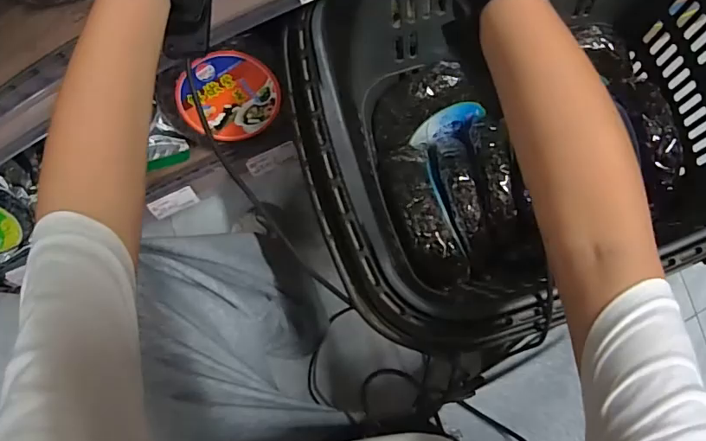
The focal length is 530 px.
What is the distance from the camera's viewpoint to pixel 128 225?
281 mm

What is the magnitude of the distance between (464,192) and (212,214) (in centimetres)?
47.0

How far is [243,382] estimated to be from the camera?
45.9 cm

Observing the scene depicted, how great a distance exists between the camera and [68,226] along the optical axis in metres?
0.25

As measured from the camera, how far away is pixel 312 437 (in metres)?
0.49

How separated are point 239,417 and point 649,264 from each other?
0.36 m

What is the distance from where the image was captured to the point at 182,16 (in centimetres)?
34.3

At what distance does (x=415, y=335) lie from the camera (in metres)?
0.43

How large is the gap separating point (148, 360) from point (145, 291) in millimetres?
57

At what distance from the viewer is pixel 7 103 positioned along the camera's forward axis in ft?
1.43

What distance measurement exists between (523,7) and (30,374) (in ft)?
1.03

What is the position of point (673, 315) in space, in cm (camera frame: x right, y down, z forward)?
(15.6, 4.8, 22.3)

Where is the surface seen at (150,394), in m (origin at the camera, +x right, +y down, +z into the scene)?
(-0.167, 0.145, 0.402)

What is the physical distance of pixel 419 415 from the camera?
489 mm

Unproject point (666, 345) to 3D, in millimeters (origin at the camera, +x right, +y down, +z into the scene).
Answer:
(146, 59, 212)

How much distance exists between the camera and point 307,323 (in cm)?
76.4
